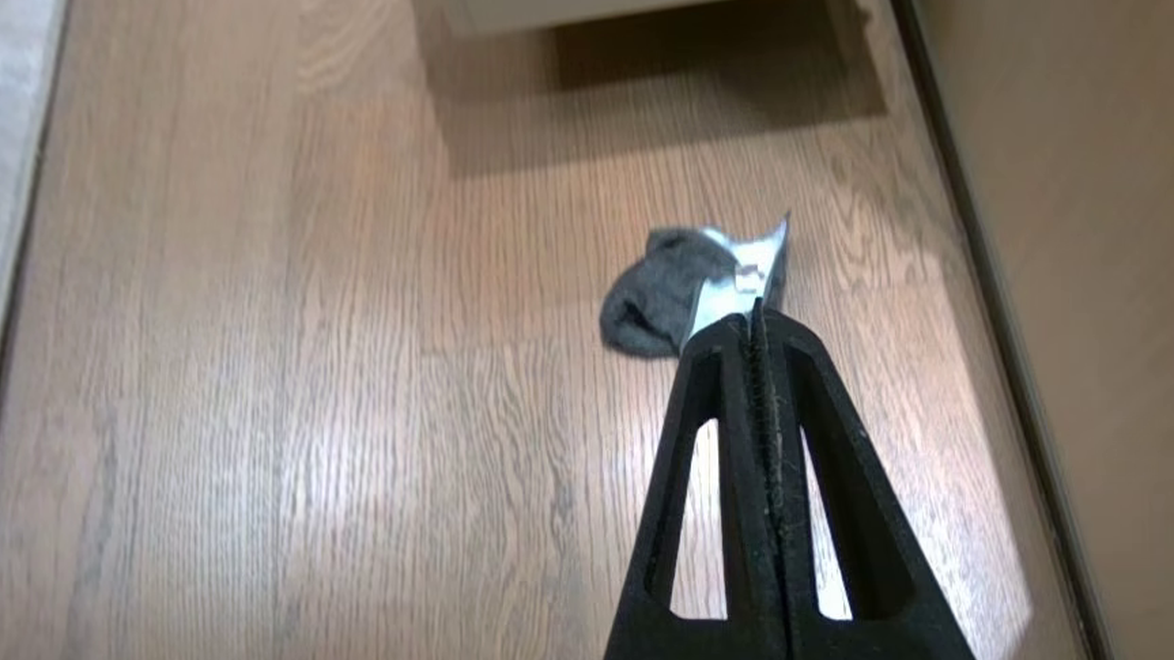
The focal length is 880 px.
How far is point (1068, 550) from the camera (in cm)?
65.8
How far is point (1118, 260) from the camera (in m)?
0.527
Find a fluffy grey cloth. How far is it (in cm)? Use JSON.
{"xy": [650, 301], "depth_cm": 73.3}
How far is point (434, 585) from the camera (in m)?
0.691
